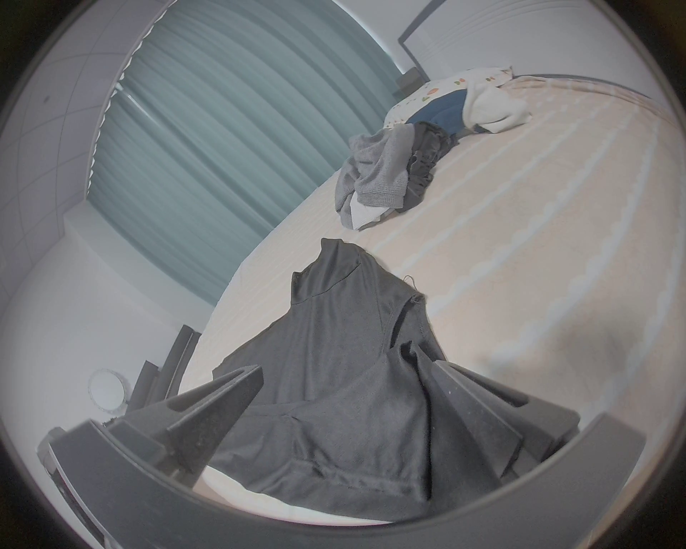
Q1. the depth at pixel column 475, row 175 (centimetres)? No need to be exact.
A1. That's 24 centimetres.

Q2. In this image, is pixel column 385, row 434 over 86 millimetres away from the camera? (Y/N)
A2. Y

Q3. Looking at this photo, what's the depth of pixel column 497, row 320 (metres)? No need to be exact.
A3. It's about 0.12 metres away.

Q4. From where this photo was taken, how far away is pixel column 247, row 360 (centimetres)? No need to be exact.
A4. Looks like 36 centimetres.

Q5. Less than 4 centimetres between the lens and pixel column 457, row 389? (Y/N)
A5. N

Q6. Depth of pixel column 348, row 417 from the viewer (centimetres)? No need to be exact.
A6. I'd estimate 15 centimetres.

